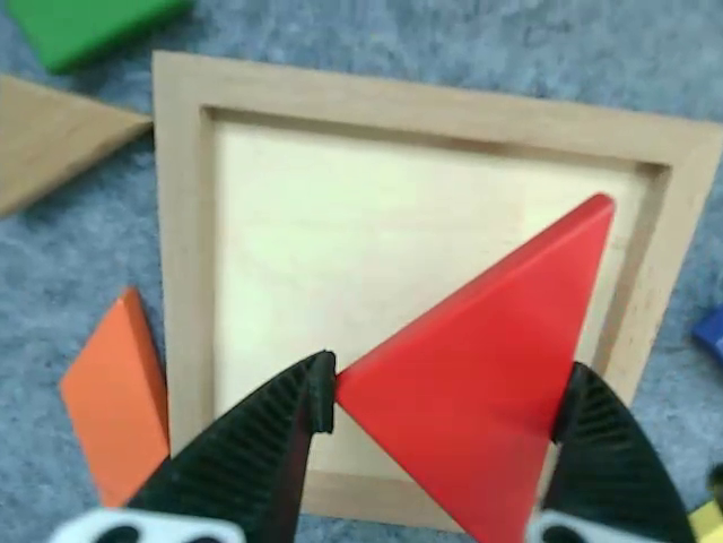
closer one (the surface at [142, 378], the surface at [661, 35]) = the surface at [661, 35]
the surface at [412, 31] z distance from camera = 11.1 centimeters
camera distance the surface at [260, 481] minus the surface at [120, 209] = -4.5 centimeters
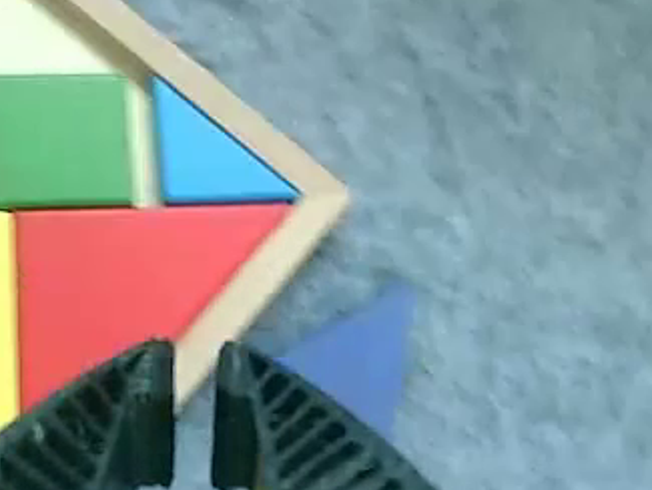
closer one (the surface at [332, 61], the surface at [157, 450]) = the surface at [157, 450]
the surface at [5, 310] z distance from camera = 20.1 centimeters
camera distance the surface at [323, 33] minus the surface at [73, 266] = 4.5 centimeters
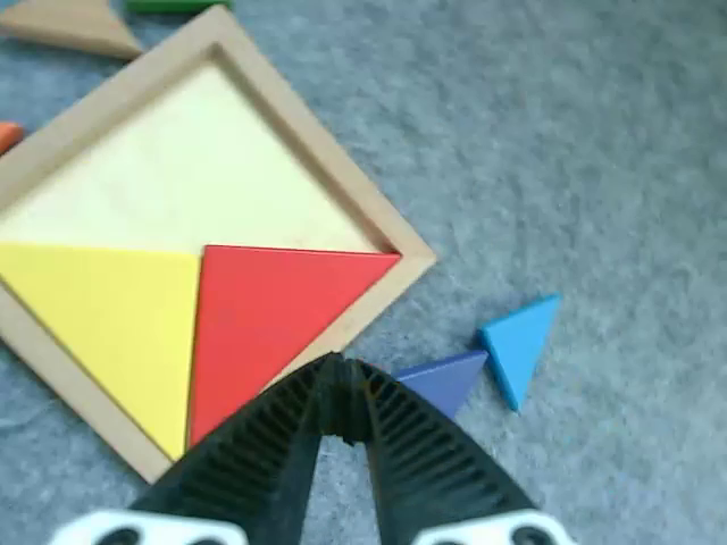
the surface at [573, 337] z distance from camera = 20.5 centimeters
